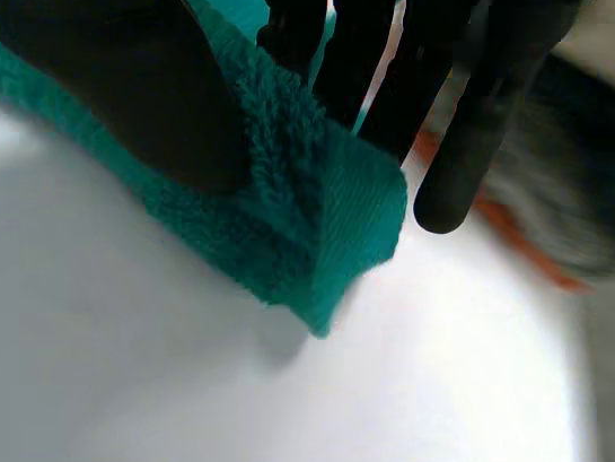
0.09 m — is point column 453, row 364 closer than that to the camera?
No
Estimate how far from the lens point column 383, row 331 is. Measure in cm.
17.2
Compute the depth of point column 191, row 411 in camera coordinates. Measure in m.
0.123
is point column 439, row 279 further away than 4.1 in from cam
Yes
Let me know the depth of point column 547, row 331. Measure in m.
0.256
